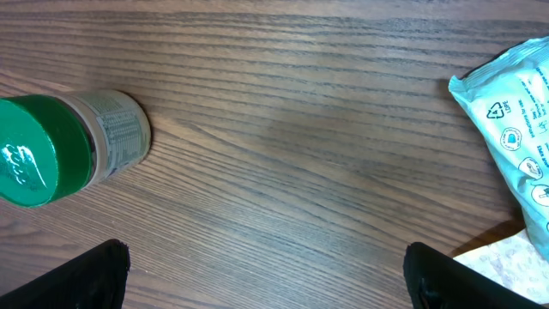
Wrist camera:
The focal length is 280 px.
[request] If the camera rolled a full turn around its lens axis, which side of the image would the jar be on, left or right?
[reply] left
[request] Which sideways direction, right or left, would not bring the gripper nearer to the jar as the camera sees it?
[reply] right
